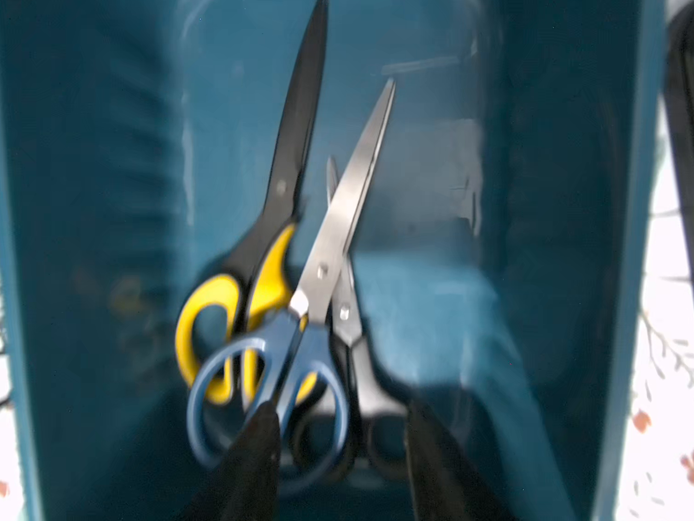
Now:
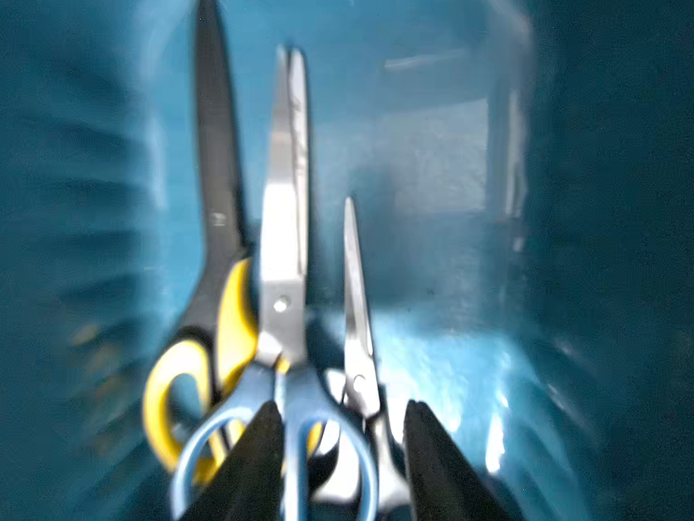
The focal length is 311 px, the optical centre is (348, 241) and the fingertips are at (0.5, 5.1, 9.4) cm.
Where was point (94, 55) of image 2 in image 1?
[148, 32]
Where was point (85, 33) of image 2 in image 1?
[144, 14]
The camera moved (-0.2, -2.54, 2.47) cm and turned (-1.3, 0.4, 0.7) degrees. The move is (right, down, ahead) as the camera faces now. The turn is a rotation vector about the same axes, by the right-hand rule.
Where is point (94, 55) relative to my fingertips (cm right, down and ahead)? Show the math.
Match in image 1: (148, 32)
Lens distortion: small
With the camera's turn undone = (148, 32) rotated by (1.3, -0.4, -0.7) degrees = (139, 23)
Shift in x = 139 − 94 = 45 px
Pixels from centre = 139 − 348 = -209 px
Depth = (focal length × move right − pixels from centre × move ahead) / shift = (311 × (-0.2) − (-209) × 2.47) / 45 = (-62.2 − (-516.23)) / 45 = 454.03 / 45 = 10.1 cm
Right of the camera ≈ -8.3 cm
Down from the camera ≈ -5.7 cm
From the fingertips = (right, down, depth) − fingertips = (-8.3, -5.7, 10.1) − (0.5, 5.1, 9.4) = (-8.8, -10.8, 0.7) cm
If I closed now, would that point be between the fingertips? no
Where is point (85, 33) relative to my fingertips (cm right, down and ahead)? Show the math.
Match in image 1: (144, 14)
Lens distortion: small
With the camera's turn undone = (144, 14) rotated by (1.3, -0.4, -0.7) degrees = (134, 4)
Shift in x = 134 − 85 = 49 px
Pixels from centre = 134 − 348 = -214 px
Depth = (focal length × move right − pixels from centre × move ahead) / shift = (311 × (-0.2) − (-214) × 2.47) / 49 = (-62.2 − (-528.58)) / 49 = 466.38 / 49 = 9.5 cm
Right of the camera ≈ -8.1 cm
Down from the camera ≈ -6.0 cm
From the fingertips = (right, down, depth) − fingertips = (-8.1, -6.0, 9.5) − (0.5, 5.1, 9.4) = (-8.6, -11.1, 0.1) cm
If I closed now, would that point be between the fingertips? no
